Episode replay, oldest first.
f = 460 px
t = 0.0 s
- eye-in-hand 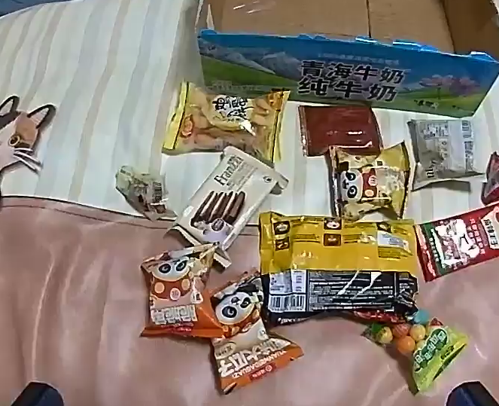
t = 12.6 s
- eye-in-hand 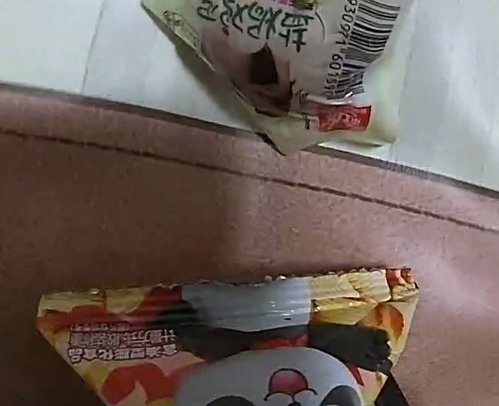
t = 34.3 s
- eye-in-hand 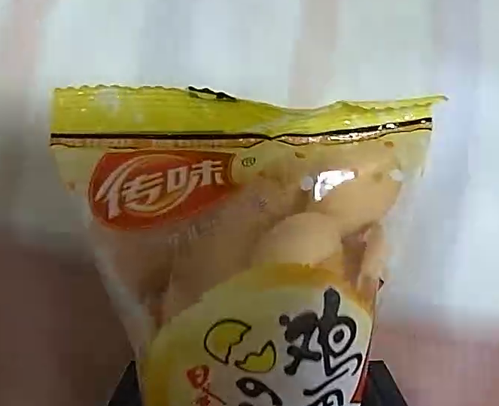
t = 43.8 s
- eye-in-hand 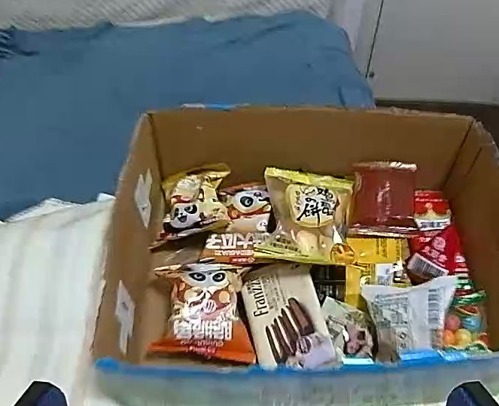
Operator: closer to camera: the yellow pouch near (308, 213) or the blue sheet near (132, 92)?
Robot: the yellow pouch
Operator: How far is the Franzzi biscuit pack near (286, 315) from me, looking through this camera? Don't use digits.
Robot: three hundred sixty-three millimetres
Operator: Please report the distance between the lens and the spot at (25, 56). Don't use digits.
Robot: one thousand three hundred sixteen millimetres
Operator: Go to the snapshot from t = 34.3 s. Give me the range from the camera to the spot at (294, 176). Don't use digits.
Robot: seventy-six millimetres
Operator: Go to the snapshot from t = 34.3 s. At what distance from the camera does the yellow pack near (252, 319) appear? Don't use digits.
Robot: seventy-five millimetres
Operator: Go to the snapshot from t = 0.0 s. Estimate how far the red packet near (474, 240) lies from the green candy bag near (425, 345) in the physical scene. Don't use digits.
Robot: one hundred thirty-five millimetres
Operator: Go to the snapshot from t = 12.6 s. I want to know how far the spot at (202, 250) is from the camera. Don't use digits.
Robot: one hundred five millimetres
